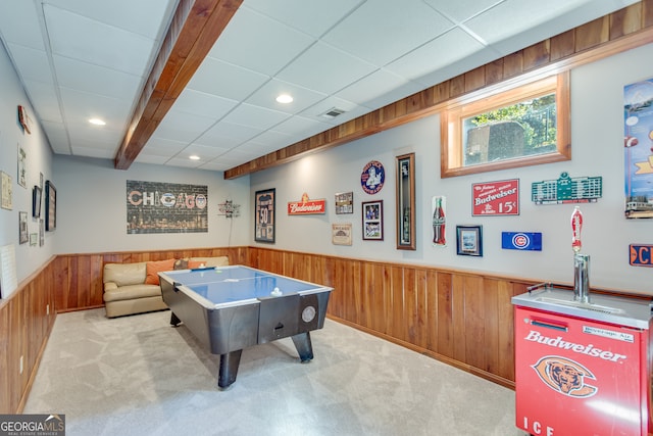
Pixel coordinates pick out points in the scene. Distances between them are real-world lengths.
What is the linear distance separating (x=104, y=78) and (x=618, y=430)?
13.9ft

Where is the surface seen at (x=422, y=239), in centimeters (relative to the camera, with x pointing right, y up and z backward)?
(107, -24, -355)

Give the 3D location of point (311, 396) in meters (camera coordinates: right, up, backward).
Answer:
(-0.12, -1.46, -2.62)

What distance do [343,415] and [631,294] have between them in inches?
84.3

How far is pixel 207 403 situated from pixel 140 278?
3.77 meters

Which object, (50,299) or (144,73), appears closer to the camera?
(144,73)

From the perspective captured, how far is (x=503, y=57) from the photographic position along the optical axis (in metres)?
2.56

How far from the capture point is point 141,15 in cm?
191

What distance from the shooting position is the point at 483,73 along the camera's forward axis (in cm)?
270

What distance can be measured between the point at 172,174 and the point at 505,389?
6.39 metres

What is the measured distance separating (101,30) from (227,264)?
190 inches

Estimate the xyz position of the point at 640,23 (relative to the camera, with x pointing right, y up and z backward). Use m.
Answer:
(1.92, 1.19, -1.96)

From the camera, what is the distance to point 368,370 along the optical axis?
308 centimetres

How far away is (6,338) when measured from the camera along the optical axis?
6.64 feet

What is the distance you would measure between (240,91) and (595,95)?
2877 millimetres

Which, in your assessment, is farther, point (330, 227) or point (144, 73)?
point (330, 227)

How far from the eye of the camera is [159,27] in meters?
2.03

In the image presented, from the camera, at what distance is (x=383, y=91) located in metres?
3.10

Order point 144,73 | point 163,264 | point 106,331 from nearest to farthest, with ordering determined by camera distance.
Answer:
point 144,73, point 106,331, point 163,264

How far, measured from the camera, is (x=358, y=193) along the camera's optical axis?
4422mm

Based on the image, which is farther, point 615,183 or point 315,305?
point 315,305

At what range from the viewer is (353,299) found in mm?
4414

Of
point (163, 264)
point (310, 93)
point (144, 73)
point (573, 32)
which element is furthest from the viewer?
point (163, 264)
